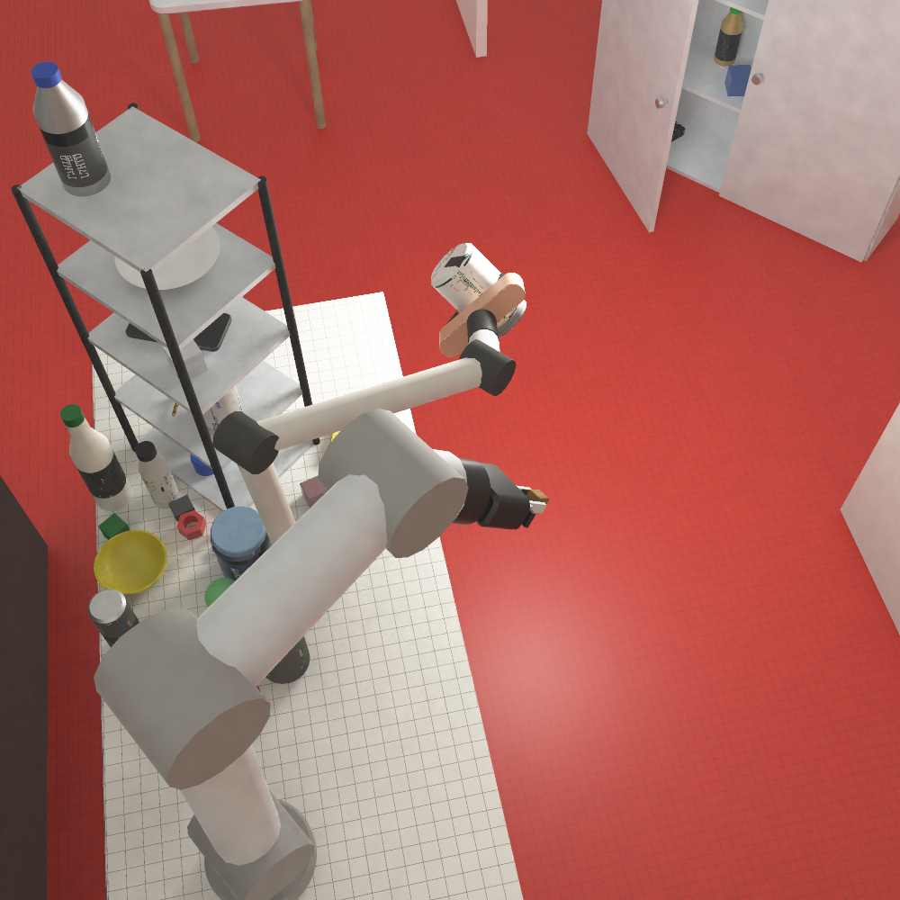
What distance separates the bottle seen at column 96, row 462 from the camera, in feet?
5 ft
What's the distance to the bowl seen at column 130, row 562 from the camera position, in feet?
6 ft
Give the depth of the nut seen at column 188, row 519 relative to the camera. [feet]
6 ft
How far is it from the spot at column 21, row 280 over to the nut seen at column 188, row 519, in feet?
5 ft
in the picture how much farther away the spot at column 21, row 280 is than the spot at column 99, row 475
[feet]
4 ft
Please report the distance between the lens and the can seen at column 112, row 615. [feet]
5 ft
